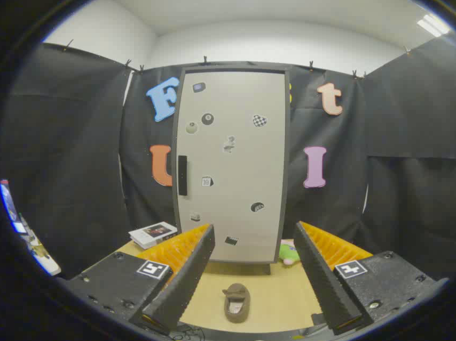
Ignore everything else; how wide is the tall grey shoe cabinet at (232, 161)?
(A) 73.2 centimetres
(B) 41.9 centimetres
B

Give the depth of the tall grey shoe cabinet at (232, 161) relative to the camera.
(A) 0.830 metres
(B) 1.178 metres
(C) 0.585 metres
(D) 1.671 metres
C

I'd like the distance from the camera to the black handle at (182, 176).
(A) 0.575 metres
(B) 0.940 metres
A

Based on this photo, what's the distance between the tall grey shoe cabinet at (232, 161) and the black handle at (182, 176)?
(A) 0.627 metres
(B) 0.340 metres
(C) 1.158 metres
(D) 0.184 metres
D

